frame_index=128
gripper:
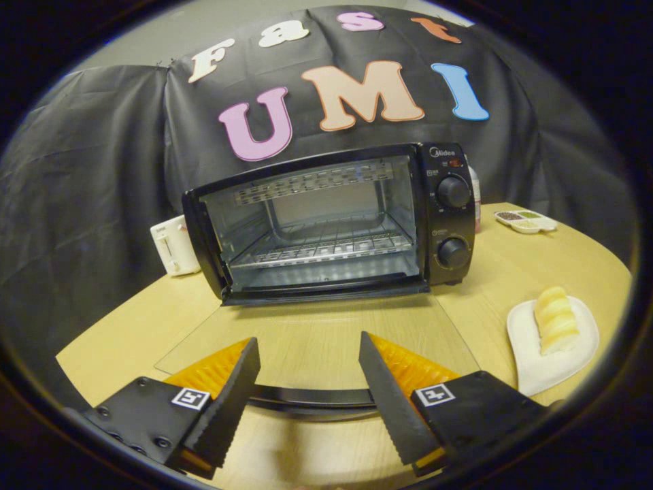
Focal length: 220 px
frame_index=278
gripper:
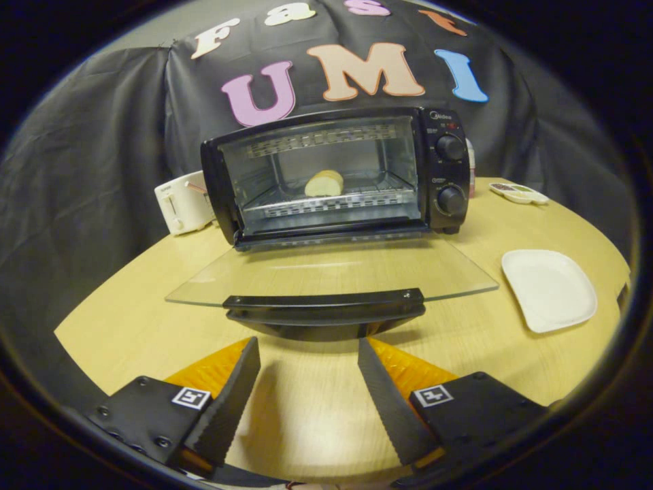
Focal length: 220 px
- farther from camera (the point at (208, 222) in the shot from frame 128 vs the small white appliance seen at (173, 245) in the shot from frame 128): small white appliance seen at (173, 245) in the shot from frame 128
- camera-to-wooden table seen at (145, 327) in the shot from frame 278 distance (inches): 7
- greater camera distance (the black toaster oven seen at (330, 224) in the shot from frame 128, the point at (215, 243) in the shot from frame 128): black toaster oven seen at (330, 224) in the shot from frame 128
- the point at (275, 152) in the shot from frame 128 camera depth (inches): 27
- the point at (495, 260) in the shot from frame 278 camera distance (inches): 9
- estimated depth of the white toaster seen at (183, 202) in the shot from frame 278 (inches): 17
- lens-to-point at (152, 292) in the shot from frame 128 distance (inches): 16
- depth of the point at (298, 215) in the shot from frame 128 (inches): 18
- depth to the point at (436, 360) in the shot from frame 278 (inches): 5
